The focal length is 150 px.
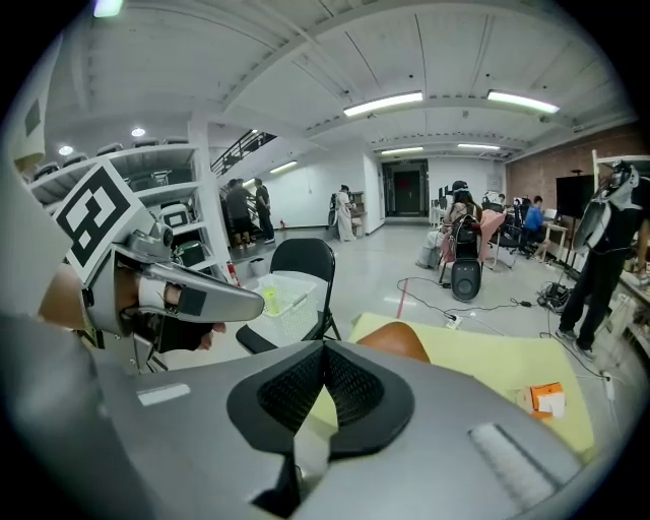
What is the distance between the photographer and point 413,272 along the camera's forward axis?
6.319ft

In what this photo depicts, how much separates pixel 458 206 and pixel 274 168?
220.39 inches

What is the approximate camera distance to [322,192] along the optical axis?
15.144 feet

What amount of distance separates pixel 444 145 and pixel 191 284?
20.101 ft

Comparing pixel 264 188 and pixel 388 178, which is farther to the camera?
pixel 388 178

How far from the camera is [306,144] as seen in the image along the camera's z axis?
365.6 cm

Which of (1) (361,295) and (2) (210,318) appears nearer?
(2) (210,318)

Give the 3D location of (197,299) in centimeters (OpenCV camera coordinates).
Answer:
(-9.4, 2.5, 9.3)

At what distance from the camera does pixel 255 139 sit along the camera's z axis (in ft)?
13.056

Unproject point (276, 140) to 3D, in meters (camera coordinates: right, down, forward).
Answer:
(-1.307, -3.387, 3.387)

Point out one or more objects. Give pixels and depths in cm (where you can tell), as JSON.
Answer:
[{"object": "bowl", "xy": [399, 342], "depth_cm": 47.2}, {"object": "orange box", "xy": [544, 398]}]

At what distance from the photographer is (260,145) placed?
156.73 inches

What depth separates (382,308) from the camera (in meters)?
1.375

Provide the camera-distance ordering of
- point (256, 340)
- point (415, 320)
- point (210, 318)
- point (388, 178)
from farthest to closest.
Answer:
point (388, 178)
point (415, 320)
point (256, 340)
point (210, 318)

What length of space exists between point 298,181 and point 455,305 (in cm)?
541.3

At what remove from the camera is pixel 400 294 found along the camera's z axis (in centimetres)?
153.2

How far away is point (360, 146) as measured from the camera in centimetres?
355.7

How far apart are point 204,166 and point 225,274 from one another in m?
1.388
